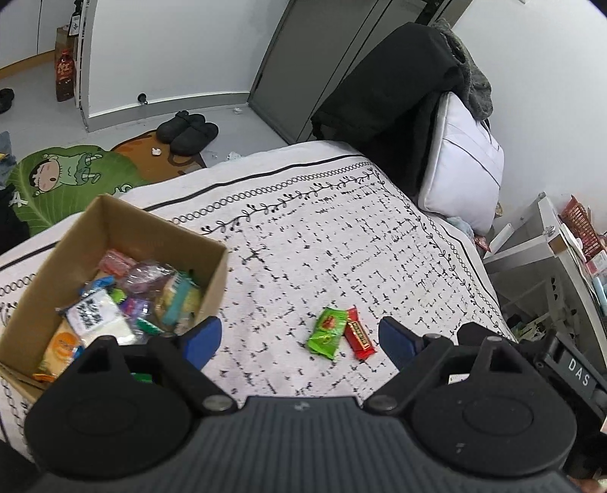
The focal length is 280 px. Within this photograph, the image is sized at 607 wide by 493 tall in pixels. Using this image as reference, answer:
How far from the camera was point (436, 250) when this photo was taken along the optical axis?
20.37 inches

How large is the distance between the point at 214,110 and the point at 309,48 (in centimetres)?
58.3

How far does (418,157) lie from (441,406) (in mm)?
581

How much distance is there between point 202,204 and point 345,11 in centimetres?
113.2

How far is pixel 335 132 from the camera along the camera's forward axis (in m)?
0.58

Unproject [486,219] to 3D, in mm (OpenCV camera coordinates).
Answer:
(529, -94, 680)

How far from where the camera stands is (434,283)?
1.550 feet

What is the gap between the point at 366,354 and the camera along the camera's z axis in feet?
1.11

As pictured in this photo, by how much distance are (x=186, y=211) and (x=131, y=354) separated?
31.1cm

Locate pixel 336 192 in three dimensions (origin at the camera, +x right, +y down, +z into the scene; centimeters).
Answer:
(6.4, -10.9, 50.0)

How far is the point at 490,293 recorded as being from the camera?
1.707 ft

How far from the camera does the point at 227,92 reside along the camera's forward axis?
4.300 feet

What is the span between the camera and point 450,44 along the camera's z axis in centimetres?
45.8

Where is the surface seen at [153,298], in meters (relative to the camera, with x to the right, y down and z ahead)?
(-0.144, 0.044, 0.247)

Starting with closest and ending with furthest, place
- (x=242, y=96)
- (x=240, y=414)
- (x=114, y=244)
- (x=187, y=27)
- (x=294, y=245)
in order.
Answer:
1. (x=240, y=414)
2. (x=114, y=244)
3. (x=294, y=245)
4. (x=187, y=27)
5. (x=242, y=96)

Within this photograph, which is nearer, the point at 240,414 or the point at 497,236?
the point at 240,414

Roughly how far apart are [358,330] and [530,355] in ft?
0.79

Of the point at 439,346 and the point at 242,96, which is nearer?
the point at 439,346

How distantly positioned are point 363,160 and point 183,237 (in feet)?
1.52

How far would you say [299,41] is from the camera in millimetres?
1083

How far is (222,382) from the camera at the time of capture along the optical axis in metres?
0.26

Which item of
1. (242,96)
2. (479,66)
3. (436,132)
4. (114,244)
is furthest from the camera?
(242,96)
